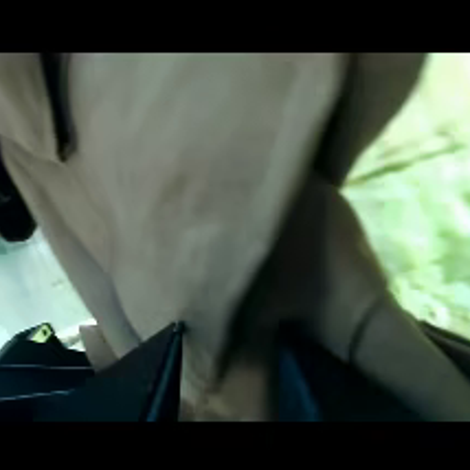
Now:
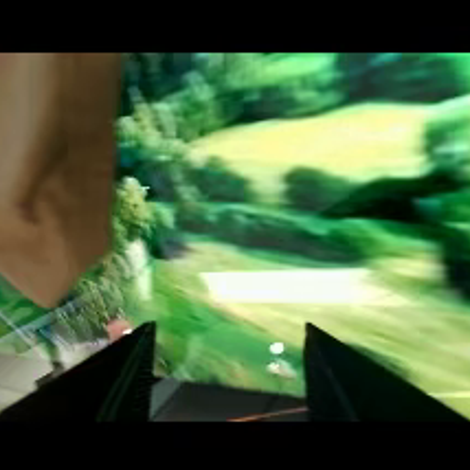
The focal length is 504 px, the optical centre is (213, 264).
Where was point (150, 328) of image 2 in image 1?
on the gripper
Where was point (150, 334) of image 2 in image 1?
on the gripper
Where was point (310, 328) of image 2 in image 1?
on the gripper
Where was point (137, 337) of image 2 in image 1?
on the gripper
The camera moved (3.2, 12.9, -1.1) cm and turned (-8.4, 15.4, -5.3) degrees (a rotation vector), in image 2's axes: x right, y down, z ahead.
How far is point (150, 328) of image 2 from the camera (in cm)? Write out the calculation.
Same point in image 1: it moves with the camera, so can't triangulate
Depth by eye ~ 16.0 cm
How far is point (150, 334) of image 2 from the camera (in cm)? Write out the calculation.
Same point in image 1: it moves with the camera, so can't triangulate
Depth by eye ~ 15.6 cm
